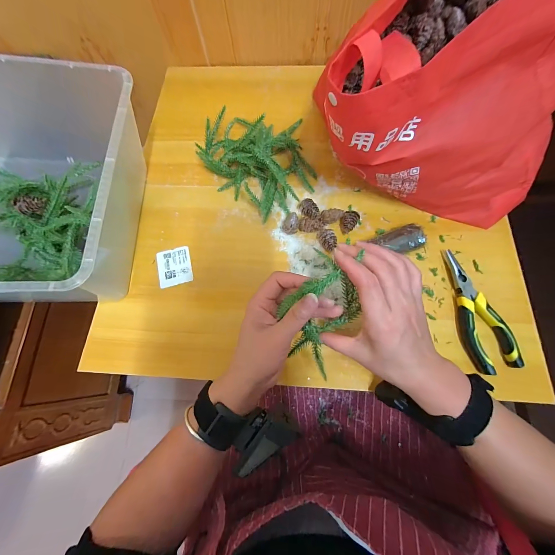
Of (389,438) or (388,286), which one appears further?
(389,438)

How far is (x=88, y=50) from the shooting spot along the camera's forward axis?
52.6 centimetres

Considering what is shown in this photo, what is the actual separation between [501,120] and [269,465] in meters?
0.498

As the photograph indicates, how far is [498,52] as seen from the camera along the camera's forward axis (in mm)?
240

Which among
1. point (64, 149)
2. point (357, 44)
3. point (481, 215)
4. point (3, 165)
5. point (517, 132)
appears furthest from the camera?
point (64, 149)

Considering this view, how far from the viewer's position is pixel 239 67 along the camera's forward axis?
53.8cm

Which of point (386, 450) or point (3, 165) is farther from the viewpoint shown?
point (3, 165)

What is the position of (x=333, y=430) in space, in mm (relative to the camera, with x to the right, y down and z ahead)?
(82, 223, 374)

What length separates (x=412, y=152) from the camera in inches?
11.26

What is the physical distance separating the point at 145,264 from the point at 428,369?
38.2cm

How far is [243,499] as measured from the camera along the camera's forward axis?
0.314 m

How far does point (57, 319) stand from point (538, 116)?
846mm

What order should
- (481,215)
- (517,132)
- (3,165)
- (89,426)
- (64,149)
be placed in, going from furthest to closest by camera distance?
(89,426) > (64,149) > (3,165) > (481,215) > (517,132)

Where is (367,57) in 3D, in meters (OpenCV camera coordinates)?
(0.076, -0.187, 0.218)

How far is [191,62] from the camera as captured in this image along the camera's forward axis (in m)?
0.544

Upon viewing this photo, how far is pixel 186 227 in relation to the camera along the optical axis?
1.332ft

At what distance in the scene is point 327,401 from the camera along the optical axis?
1.289 feet

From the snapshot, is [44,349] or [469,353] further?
[44,349]

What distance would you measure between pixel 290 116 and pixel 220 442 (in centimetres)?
52.6

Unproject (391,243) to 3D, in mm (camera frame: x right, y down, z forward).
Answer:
(158, -47, 355)

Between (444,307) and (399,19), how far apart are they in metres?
0.405

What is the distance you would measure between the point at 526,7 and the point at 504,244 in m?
0.266

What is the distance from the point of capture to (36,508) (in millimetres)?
936
